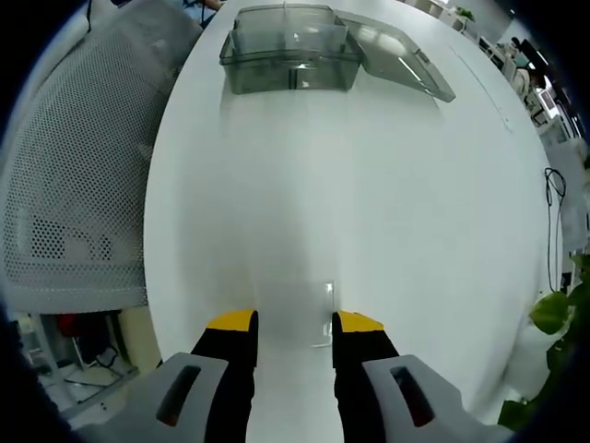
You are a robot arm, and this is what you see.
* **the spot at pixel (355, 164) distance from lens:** 137 millimeters.
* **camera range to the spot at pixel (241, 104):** 144 millimeters.
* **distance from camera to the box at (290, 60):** 107 millimeters.
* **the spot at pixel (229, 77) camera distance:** 118 millimeters.
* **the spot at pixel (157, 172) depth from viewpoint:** 134 millimeters.
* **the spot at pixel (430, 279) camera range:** 125 millimeters.
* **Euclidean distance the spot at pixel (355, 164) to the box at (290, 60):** 96 millimeters.
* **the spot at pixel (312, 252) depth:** 127 millimeters.
